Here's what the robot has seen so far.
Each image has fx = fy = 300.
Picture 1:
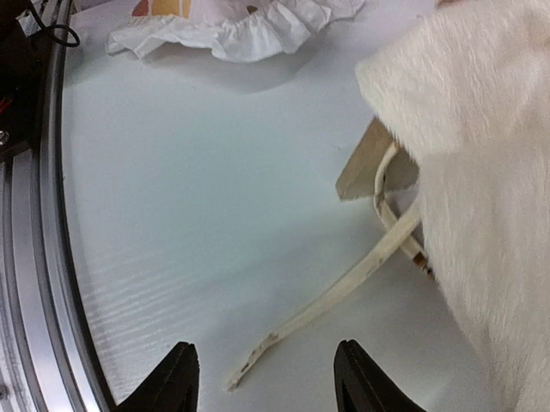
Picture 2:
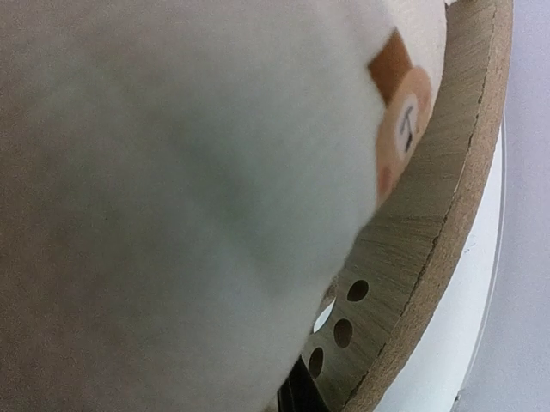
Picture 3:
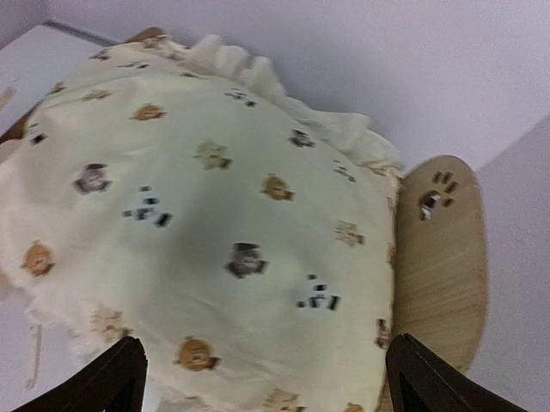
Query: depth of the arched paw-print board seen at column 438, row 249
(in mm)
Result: 288
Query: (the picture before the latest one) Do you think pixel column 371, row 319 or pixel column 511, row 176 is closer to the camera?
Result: pixel column 371, row 319
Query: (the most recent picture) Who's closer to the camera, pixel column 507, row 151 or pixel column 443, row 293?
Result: pixel column 443, row 293
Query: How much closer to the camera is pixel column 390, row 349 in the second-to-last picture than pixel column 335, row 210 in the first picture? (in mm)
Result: 128
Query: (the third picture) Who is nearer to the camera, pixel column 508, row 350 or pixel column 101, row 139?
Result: pixel column 101, row 139
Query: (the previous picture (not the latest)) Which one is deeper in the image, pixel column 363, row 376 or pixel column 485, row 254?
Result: pixel column 485, row 254
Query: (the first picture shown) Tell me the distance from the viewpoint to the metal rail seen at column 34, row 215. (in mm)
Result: 168
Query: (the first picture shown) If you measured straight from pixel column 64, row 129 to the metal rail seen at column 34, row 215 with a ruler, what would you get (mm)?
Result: 87
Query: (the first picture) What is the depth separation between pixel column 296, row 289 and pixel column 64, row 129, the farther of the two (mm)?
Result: 33
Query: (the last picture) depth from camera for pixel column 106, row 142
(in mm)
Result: 224
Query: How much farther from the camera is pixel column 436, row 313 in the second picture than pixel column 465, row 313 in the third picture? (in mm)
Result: 44
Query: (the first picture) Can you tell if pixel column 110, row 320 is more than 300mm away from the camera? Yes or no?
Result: No
